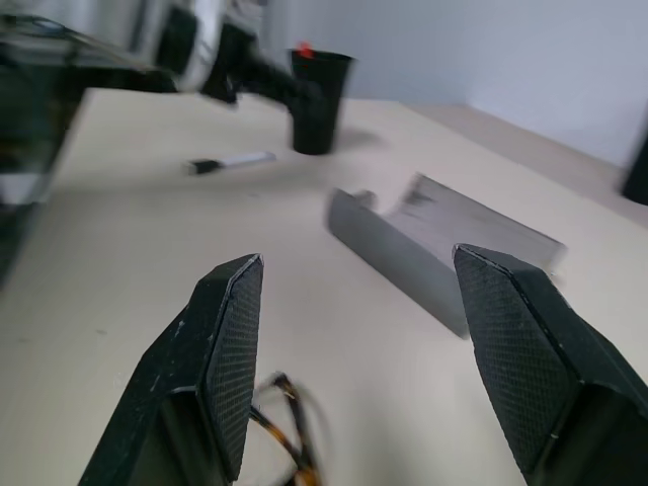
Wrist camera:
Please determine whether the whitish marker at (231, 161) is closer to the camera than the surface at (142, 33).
Nope.

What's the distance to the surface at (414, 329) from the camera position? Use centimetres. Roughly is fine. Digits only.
26

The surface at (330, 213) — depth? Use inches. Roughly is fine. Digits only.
13

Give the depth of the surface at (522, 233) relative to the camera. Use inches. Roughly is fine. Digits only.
12

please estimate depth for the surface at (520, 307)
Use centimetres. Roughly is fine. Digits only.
7

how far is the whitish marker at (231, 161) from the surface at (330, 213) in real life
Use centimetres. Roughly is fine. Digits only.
17

